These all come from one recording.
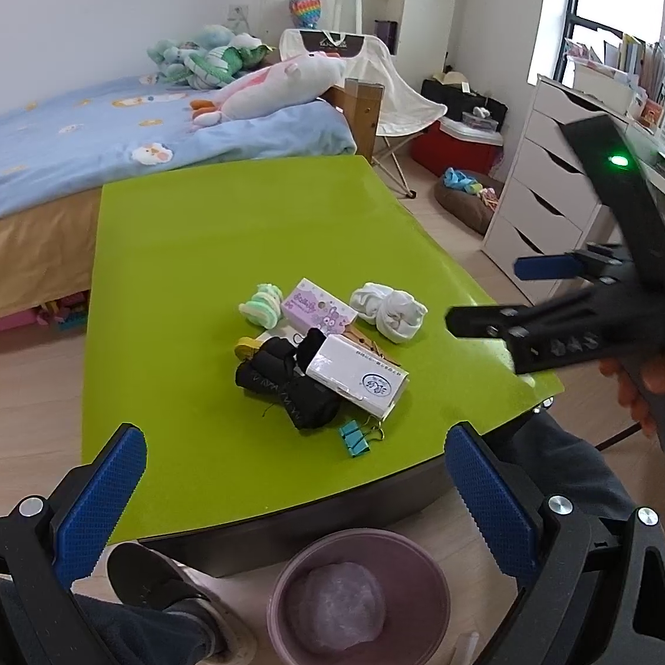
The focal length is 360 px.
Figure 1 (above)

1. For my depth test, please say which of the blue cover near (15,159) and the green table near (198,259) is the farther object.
Of the blue cover near (15,159) and the green table near (198,259), the one sitting further away is the blue cover.
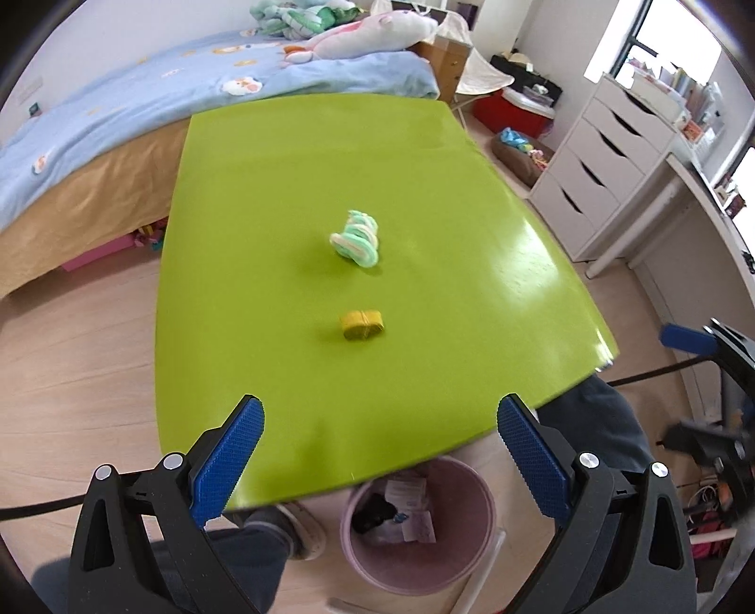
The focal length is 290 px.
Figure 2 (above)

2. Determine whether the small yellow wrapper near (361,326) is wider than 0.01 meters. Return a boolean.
true
